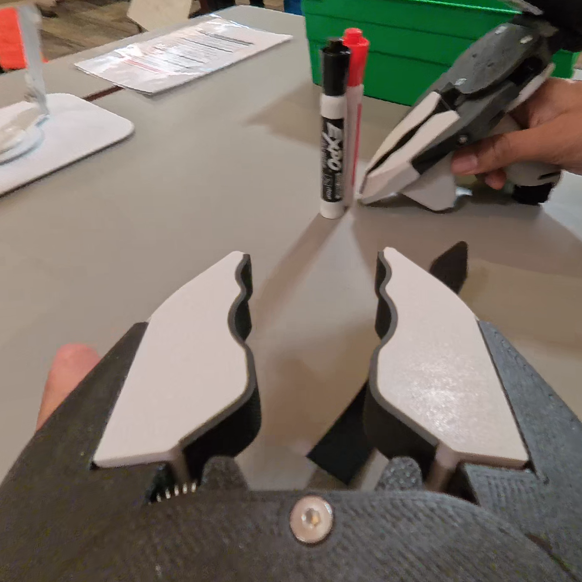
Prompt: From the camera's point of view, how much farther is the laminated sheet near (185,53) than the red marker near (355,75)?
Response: 327mm

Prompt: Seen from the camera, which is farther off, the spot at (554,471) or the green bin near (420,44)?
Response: the green bin near (420,44)

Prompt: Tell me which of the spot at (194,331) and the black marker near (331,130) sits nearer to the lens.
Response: the spot at (194,331)

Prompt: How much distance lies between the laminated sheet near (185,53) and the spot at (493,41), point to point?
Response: 475mm

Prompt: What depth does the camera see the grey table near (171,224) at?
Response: 286mm

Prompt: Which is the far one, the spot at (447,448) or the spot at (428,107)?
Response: the spot at (428,107)

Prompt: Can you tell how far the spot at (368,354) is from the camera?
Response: 202mm

